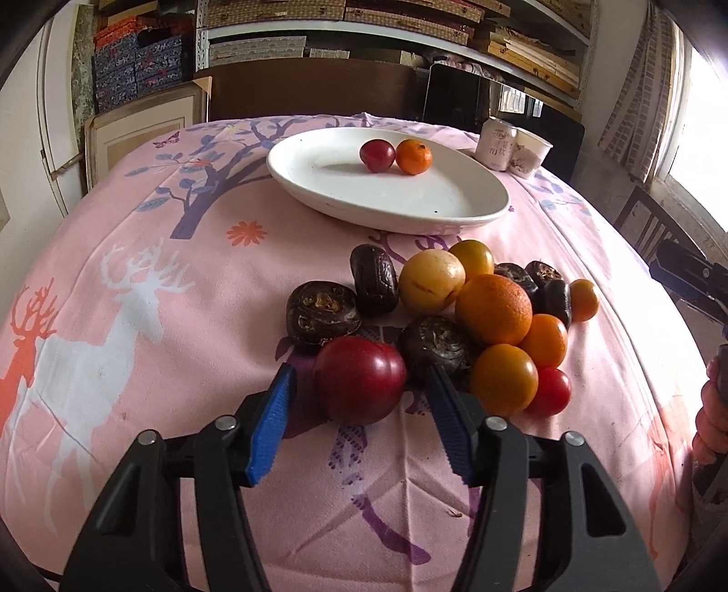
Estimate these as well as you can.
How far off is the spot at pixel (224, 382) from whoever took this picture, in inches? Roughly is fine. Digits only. 5
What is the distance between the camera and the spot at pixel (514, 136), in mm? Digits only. 367
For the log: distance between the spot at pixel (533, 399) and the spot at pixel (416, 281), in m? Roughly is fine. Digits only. 0.09
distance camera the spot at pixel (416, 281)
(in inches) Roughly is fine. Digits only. 6
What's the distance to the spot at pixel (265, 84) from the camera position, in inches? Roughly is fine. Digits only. 32
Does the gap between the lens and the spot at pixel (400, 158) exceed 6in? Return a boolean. True
